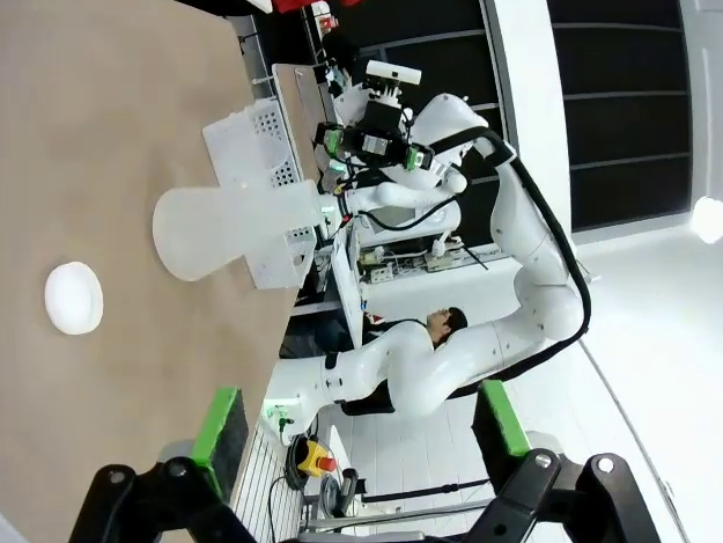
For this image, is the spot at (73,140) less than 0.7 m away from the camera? yes
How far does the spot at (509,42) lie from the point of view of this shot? about 3.59 m
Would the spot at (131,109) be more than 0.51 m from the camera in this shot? no
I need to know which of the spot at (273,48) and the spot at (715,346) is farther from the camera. the spot at (273,48)
